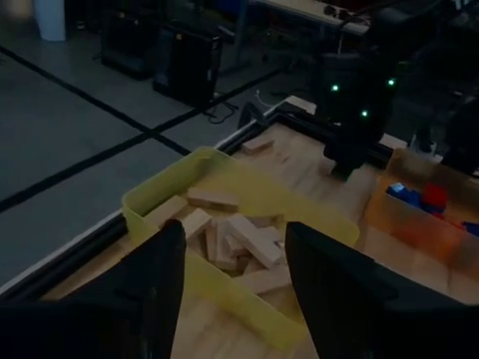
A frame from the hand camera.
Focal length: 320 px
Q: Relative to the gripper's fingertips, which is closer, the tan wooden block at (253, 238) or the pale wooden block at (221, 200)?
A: the tan wooden block
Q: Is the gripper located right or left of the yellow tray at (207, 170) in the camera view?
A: right
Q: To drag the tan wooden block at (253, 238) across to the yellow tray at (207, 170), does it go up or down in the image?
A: up
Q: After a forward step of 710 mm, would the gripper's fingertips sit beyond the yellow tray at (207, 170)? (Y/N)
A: Y
